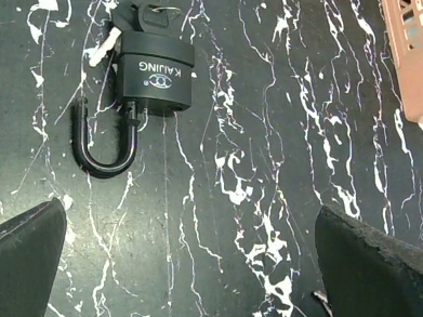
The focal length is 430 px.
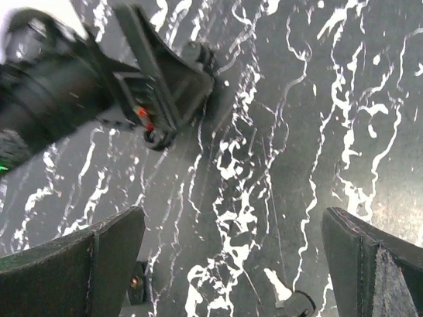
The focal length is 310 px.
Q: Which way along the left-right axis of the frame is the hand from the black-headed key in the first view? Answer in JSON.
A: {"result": "right"}
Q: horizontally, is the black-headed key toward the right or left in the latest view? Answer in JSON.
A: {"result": "right"}
